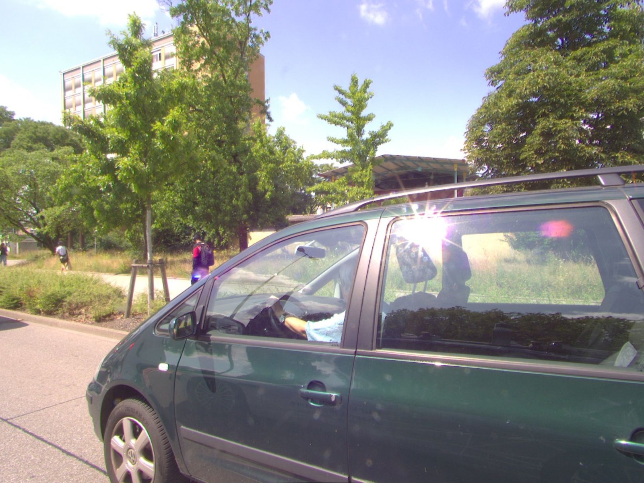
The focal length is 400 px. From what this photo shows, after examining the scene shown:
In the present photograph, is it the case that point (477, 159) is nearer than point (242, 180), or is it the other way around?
point (477, 159)

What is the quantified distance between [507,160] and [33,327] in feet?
49.4

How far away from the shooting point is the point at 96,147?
713cm

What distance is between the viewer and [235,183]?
19.2 meters

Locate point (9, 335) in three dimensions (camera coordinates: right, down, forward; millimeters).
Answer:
(-5661, 1645, 7108)

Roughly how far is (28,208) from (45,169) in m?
8.07

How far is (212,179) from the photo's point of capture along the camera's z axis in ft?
63.7

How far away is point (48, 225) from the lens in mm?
25924

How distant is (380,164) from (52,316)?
12.3 metres

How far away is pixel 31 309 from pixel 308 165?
11.6 metres

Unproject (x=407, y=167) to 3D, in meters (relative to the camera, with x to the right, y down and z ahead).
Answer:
(10.50, -8.77, 48.98)

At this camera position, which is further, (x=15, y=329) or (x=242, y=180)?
(x=242, y=180)

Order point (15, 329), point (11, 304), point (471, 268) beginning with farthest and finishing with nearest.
1. point (11, 304)
2. point (15, 329)
3. point (471, 268)

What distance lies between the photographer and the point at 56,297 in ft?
29.8

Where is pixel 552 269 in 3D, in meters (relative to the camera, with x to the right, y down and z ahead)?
(0.78, 0.09, 1.34)

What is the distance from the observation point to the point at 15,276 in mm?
10540

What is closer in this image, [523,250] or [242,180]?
[523,250]

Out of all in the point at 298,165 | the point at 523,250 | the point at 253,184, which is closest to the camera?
the point at 523,250

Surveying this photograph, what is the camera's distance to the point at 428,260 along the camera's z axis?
1.82m

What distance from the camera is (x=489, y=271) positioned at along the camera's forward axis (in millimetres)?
1418

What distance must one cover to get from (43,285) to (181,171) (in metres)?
4.73

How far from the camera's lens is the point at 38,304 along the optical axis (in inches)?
353

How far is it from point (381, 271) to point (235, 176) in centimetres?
1861
